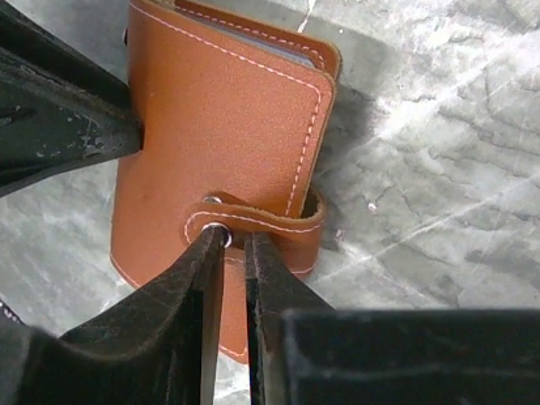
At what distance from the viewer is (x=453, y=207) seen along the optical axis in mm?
137

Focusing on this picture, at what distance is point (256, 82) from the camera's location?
0.13m

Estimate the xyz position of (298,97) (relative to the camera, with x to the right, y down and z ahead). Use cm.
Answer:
(0.7, -2.7, 12.9)

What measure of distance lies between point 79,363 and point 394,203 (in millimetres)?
116

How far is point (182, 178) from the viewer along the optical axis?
0.16m

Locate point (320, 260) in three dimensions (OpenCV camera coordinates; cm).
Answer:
(1.6, 1.8, 16.7)

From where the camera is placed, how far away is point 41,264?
268 mm

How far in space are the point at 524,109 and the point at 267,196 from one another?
0.224 ft

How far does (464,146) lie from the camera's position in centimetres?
13.0

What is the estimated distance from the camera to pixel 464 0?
11.7 cm

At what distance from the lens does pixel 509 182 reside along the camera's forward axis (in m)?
0.13

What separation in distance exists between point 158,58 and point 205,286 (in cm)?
7.6

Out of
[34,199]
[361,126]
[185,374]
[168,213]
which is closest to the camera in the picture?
[185,374]

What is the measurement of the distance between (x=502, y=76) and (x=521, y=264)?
0.158 feet

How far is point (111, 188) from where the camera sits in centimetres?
21.3

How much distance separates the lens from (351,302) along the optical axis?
167mm

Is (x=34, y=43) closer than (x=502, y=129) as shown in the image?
No

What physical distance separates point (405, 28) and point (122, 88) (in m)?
0.09

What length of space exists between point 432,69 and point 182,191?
0.265 ft

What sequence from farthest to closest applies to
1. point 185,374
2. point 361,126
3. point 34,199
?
1. point 34,199
2. point 361,126
3. point 185,374

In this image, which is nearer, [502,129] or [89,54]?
[502,129]

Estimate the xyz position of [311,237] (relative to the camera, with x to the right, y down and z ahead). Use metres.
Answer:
(0.012, 0.010, 0.149)

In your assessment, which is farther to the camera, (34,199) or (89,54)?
(34,199)
